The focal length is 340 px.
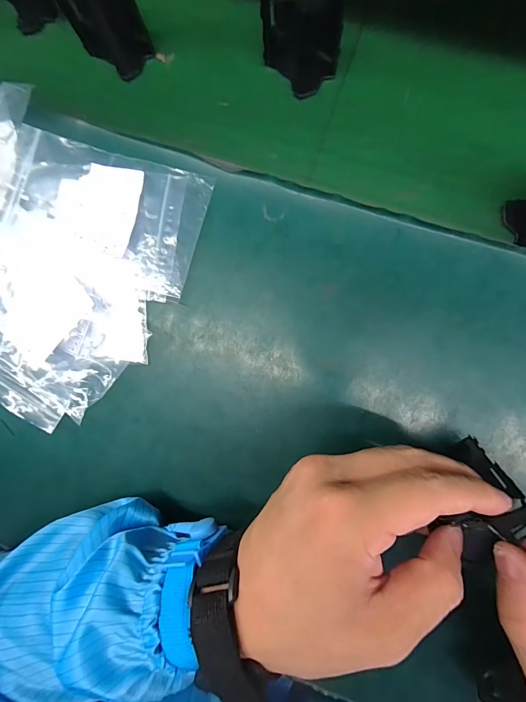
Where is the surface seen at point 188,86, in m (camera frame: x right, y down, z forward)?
(-0.060, -0.213, 0.274)

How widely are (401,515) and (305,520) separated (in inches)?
1.54

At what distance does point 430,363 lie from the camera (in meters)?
0.240

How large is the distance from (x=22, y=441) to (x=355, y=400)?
0.264 metres

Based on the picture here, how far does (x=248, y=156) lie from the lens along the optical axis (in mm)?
256

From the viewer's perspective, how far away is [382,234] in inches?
9.54

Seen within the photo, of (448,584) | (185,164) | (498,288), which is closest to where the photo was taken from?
(448,584)

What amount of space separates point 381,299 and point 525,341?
0.331 feet

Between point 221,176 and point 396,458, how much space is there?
0.737 feet

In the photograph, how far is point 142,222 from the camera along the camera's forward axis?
0.844ft

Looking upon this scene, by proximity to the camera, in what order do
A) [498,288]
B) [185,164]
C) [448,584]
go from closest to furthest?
[448,584] < [498,288] < [185,164]

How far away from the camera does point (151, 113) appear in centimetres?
27.2

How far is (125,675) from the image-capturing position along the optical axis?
167 mm

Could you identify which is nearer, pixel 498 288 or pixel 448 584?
pixel 448 584

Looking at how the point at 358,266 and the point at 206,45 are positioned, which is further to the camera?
the point at 206,45

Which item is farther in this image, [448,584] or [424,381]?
[424,381]

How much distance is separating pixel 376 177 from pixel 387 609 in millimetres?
264

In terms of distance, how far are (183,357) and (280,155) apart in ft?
0.556

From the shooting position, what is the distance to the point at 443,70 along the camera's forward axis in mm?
251

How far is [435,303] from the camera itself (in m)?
0.240

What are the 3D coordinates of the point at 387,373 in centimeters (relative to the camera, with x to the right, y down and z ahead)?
(8.9, 1.6, 24.4)

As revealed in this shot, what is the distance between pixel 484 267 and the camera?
0.234 meters

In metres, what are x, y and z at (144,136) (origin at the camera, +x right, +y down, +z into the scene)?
(-0.093, -0.168, 0.266)
